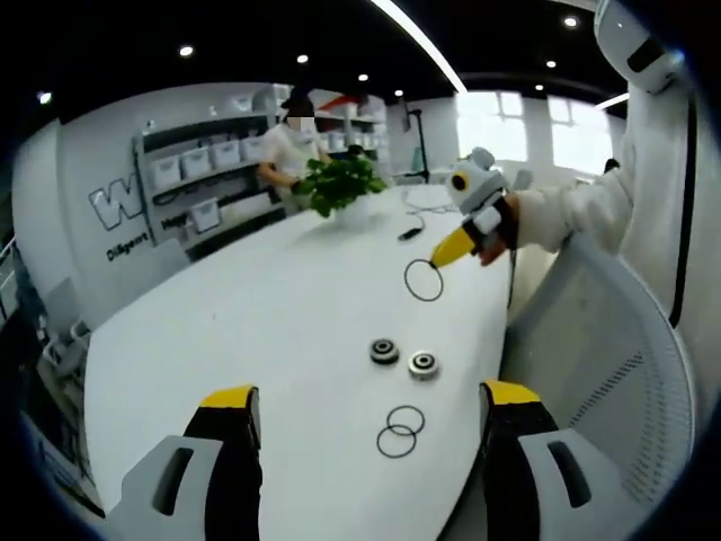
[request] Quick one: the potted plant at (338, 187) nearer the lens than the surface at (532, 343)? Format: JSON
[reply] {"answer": false}
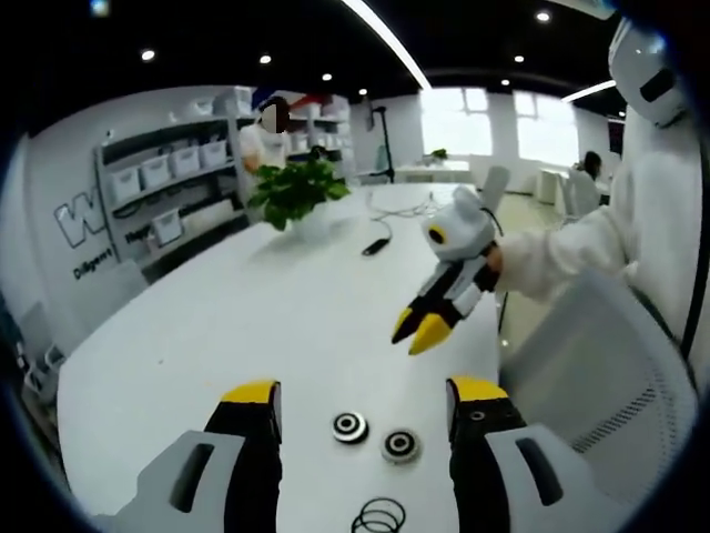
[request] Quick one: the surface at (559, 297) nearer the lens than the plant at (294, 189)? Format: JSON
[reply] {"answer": true}
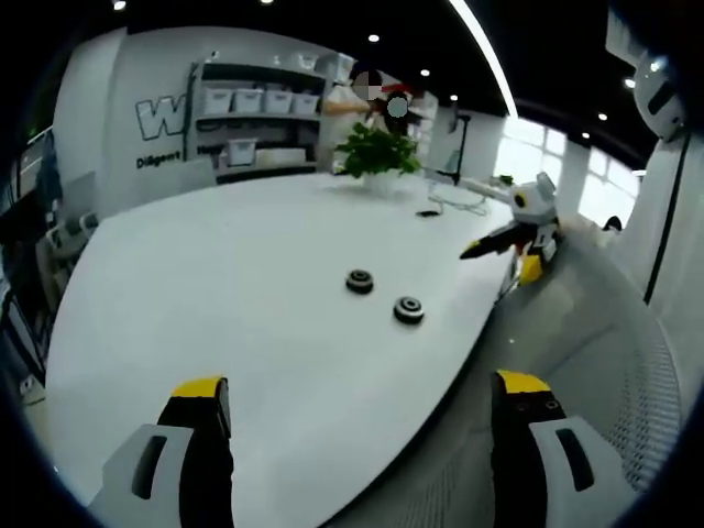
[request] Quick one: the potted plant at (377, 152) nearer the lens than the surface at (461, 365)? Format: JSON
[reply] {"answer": false}
